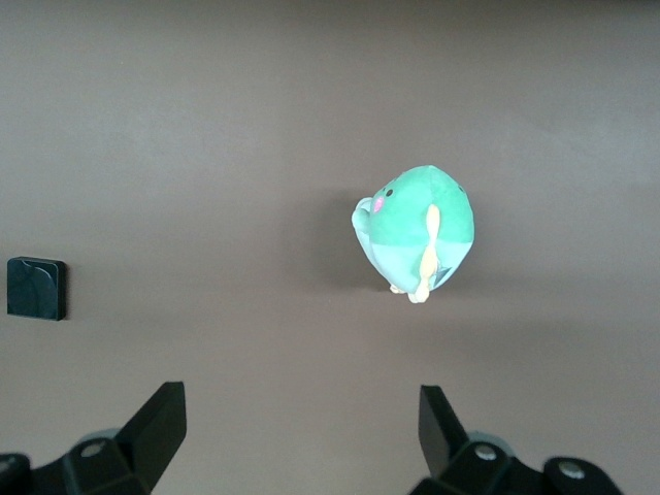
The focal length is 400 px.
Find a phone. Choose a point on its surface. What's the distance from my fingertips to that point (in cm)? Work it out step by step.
Where the fingertips would meet: pixel (306, 394), depth: about 16.4 cm
Phone: pixel (36, 290), depth: about 55.3 cm
Ahead = object depth - fingertip depth = 55.3 - 16.4 = 38.9 cm
Right of the fingertips: about -40.3 cm
Down from the fingertips: about -0.2 cm
Straight-line distance = sqrt(ahead^2 + right^2 + down^2) = sqrt(38.9^2 + (-40.3)^2 + (-0.2)^2) = 56.0 cm
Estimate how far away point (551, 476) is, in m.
0.095
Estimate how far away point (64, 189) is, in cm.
54.7
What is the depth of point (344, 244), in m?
0.547
